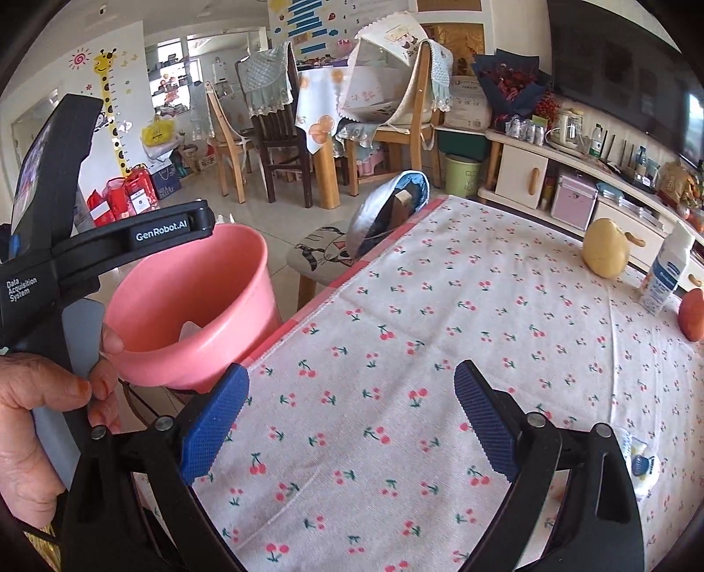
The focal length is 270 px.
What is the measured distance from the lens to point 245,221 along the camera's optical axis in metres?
1.487

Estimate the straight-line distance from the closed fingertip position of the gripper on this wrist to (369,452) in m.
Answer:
0.080

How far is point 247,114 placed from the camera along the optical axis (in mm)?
1330

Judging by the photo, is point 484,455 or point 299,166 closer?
point 484,455

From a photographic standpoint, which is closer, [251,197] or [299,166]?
[299,166]

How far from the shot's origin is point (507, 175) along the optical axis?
3.724ft

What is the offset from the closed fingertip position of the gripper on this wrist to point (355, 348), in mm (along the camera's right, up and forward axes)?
(0, -12, 98)

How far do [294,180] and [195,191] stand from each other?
3.843 ft

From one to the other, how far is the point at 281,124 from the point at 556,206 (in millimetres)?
1455

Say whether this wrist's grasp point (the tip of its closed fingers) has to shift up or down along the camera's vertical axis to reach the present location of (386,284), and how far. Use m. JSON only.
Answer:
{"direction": "up", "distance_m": 0.044}

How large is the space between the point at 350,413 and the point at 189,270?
294mm

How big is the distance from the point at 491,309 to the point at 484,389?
7.26 inches

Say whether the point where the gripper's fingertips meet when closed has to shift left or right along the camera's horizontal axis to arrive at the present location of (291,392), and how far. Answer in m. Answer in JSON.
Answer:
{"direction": "left", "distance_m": 0.050}

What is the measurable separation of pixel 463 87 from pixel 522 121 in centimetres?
42.0

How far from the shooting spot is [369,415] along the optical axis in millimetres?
181

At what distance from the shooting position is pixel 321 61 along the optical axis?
3.685 feet

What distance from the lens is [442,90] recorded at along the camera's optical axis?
1014 millimetres

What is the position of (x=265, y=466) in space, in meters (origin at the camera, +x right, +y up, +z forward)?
(-0.062, -0.122, 0.154)

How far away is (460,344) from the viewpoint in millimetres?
220

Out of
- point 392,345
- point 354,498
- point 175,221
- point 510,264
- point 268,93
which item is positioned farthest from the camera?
point 268,93

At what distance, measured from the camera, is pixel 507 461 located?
6.0 centimetres

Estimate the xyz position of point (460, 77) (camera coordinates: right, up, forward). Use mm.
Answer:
(613, 1228, 1101)

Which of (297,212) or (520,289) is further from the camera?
(297,212)

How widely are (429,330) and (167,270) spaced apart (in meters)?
0.339

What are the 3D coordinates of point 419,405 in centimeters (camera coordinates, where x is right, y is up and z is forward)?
(4.8, -8.4, 18.4)

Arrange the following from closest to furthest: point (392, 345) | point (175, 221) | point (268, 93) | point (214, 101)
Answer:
point (175, 221) < point (392, 345) < point (268, 93) < point (214, 101)

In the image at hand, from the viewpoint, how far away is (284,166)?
4.754 feet
